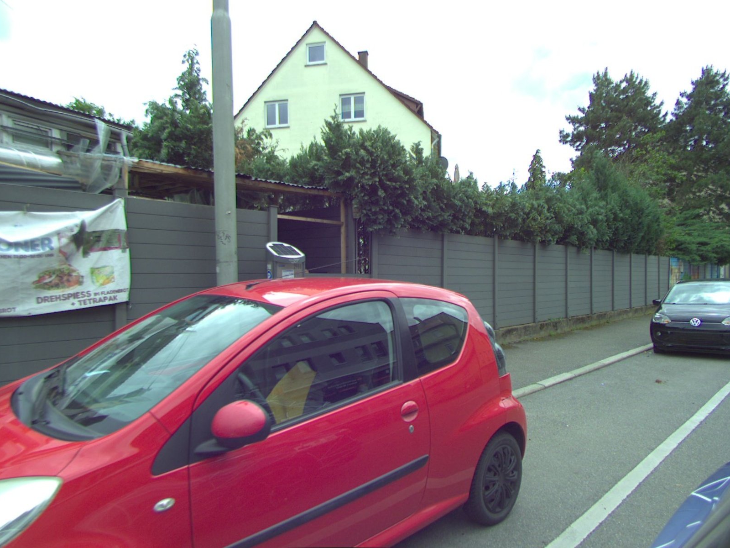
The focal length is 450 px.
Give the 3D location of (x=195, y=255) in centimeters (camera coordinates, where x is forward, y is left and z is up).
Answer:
(494, 189, 20)

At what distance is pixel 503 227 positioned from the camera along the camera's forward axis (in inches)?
372

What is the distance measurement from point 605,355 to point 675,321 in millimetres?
1790

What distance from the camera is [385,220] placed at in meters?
6.75

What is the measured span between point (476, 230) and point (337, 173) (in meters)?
4.38

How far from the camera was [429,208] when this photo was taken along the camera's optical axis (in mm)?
7469

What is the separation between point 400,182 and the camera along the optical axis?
6.63 metres

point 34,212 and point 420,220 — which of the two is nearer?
point 34,212

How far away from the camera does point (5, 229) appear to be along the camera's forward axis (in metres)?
3.72

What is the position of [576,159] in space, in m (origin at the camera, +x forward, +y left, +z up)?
(24.83, -11.29, 5.89)

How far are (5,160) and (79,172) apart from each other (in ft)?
2.78

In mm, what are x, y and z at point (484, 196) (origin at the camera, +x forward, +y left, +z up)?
(9286, -2407, 1511)

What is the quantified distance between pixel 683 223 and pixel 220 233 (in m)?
24.7

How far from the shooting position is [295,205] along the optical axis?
24.8ft

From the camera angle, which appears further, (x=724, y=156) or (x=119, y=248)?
(x=724, y=156)

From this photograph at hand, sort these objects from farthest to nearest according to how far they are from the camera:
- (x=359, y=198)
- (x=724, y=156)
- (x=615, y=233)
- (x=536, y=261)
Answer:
1. (x=724, y=156)
2. (x=615, y=233)
3. (x=536, y=261)
4. (x=359, y=198)

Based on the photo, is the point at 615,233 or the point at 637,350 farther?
the point at 615,233

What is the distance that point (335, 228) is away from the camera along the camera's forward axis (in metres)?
6.89

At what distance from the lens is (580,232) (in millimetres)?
12215

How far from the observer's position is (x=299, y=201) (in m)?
7.42

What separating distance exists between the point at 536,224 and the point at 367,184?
17.3ft

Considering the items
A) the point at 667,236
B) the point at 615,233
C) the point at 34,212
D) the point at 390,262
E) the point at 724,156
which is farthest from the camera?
the point at 724,156

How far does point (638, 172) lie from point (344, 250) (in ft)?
71.4
